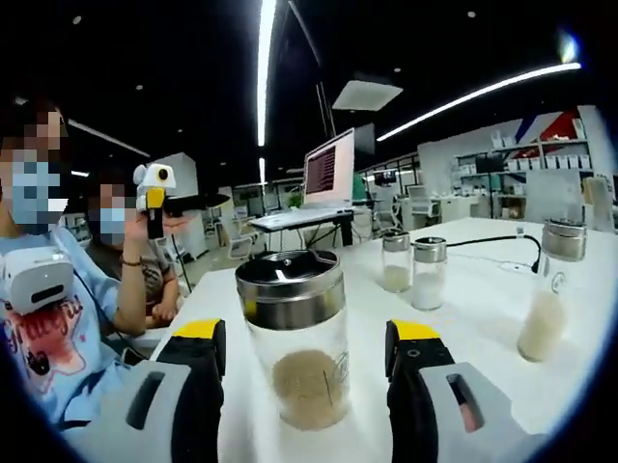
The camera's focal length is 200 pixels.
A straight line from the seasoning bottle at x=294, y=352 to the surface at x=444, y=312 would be 0.223m long.
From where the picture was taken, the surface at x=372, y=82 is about 2.246m away.
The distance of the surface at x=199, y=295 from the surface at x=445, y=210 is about 3.510m.
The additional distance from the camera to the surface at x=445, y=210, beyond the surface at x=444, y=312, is 2.582m.
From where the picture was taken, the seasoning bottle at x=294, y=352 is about 0.082m away.
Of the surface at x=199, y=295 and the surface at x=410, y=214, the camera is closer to the surface at x=199, y=295.
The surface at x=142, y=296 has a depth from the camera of 0.315m.
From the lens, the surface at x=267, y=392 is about 0.135m away.
